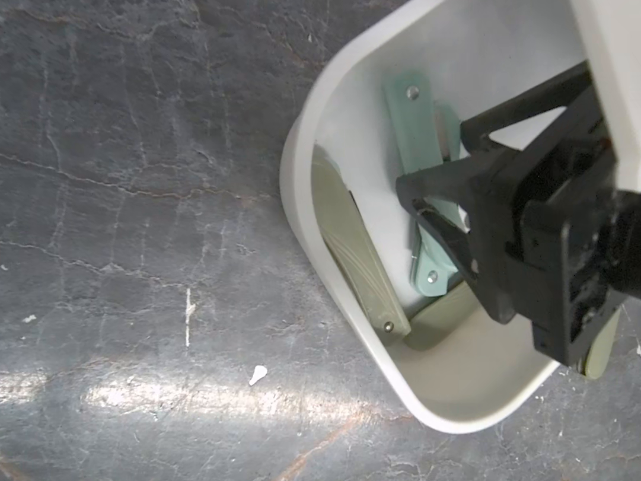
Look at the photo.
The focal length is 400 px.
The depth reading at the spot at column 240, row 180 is 18.6 centimetres.
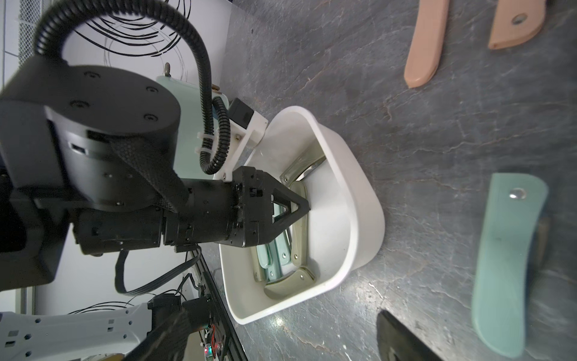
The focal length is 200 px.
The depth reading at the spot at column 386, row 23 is 19.5 centimetres.
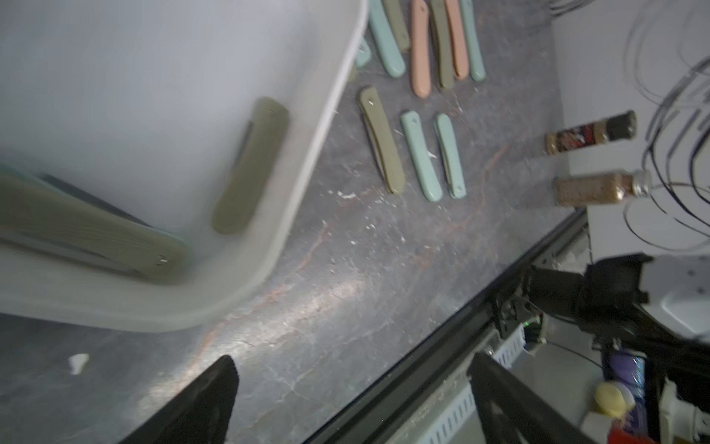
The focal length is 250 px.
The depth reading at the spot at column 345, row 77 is 15.6 centimetres.
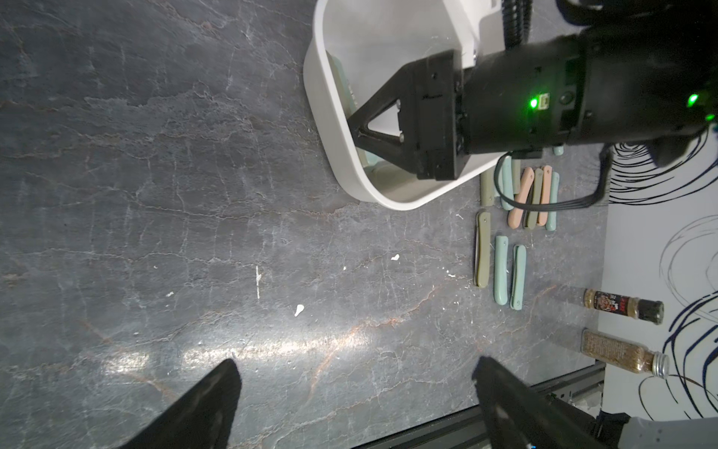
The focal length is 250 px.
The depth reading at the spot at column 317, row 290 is 23.5 centimetres.
